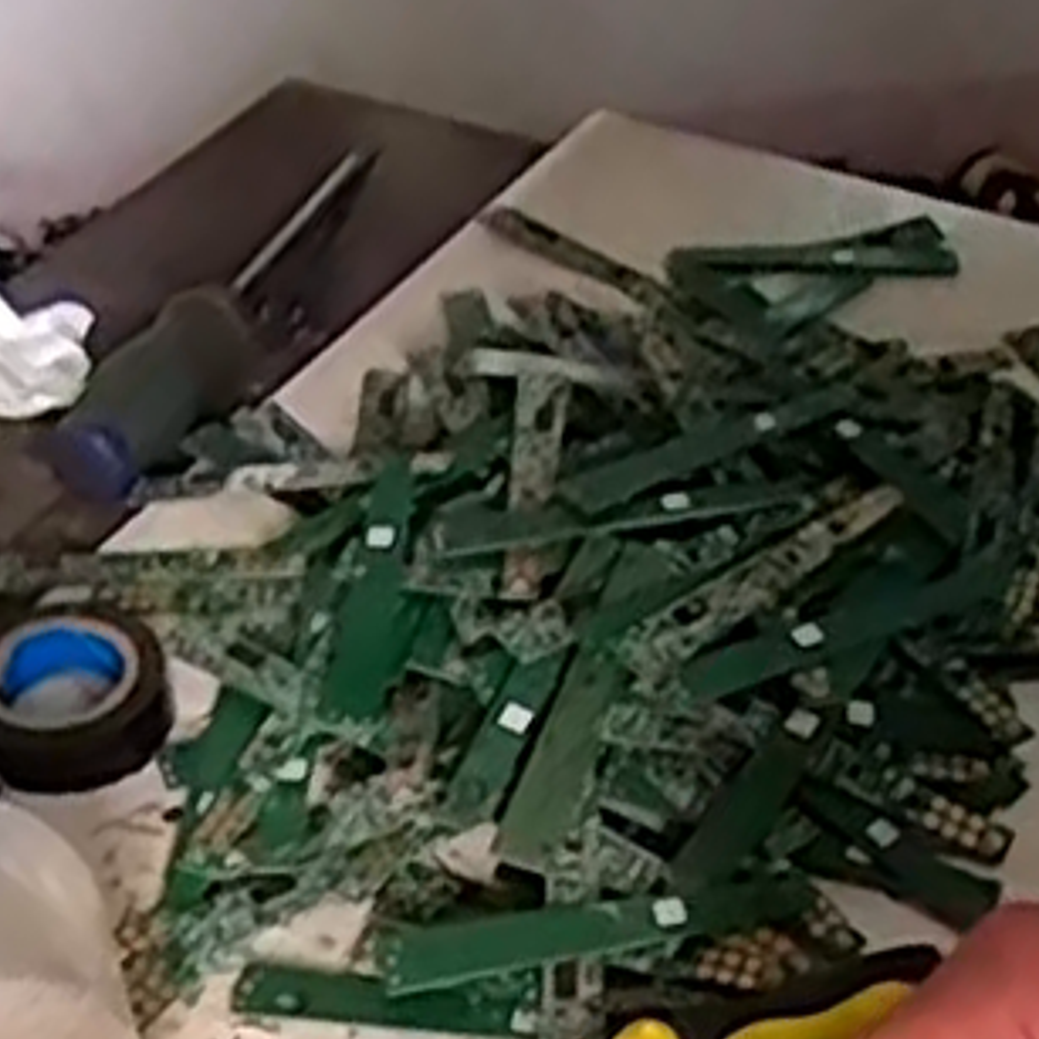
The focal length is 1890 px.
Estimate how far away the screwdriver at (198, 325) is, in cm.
62.8
